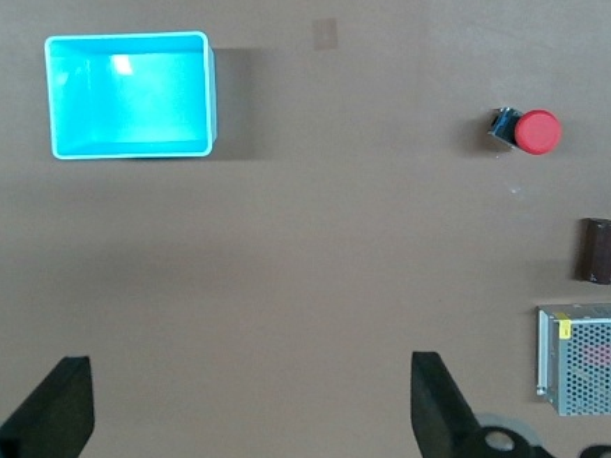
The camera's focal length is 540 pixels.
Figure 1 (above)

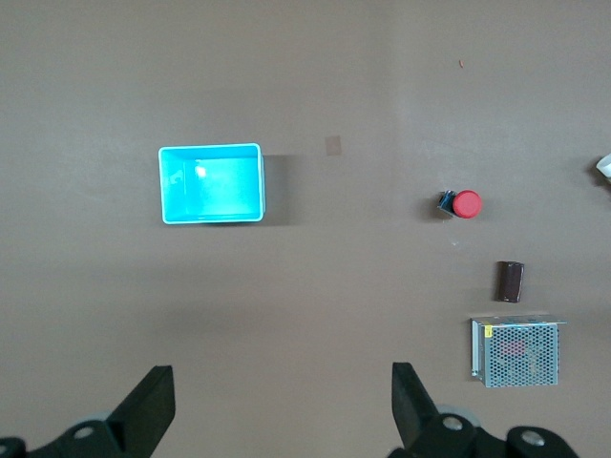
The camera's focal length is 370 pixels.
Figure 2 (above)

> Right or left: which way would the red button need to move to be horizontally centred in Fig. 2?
left
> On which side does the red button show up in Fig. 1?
right
